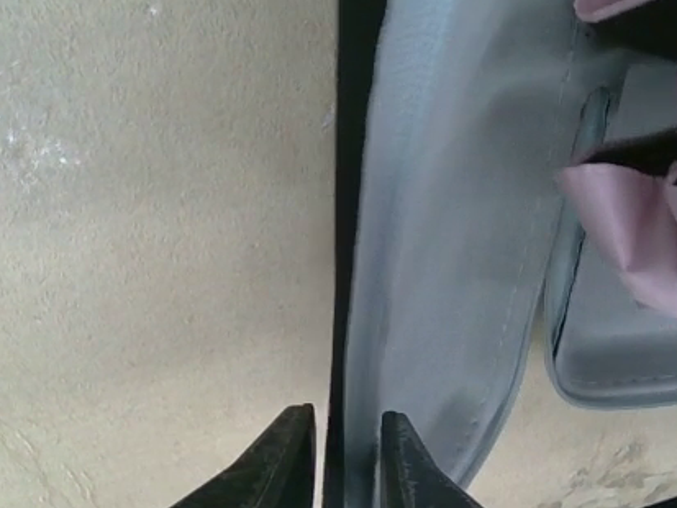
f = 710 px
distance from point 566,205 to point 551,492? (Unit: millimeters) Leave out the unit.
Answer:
158
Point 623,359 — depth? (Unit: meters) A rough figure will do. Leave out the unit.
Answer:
0.23
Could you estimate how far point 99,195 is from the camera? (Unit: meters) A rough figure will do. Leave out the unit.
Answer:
0.17
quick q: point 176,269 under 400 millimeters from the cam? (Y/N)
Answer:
Y.
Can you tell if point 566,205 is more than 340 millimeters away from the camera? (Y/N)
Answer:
N.
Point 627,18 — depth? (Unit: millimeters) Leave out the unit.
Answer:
136
